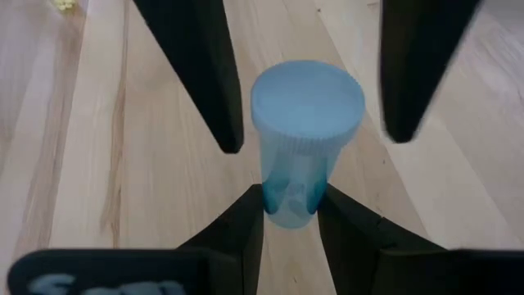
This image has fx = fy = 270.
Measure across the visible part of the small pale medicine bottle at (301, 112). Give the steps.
Actual size ≈ 4.3 cm
Edge pixels: (262, 190), (327, 64)
Size in pixels = √((327 − 262)² + (190 − 64)²) = 142 px
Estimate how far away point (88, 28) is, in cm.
27.4
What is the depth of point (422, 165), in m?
0.173
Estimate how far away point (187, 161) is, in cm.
19.1
